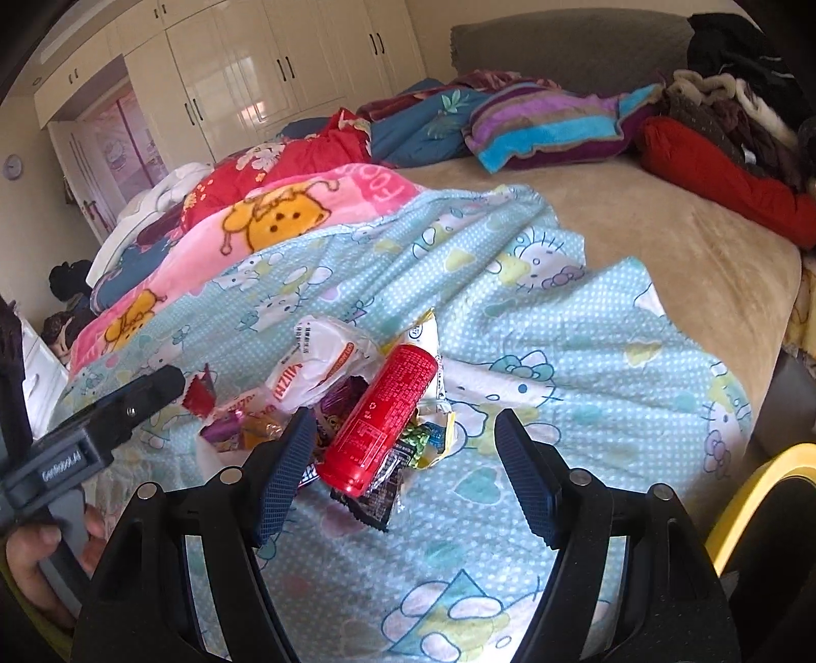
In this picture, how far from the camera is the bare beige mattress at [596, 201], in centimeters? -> About 40.2 cm from the camera.
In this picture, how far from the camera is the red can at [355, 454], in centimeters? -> About 15.5 cm from the camera.
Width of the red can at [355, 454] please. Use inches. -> 1.1 in or so.
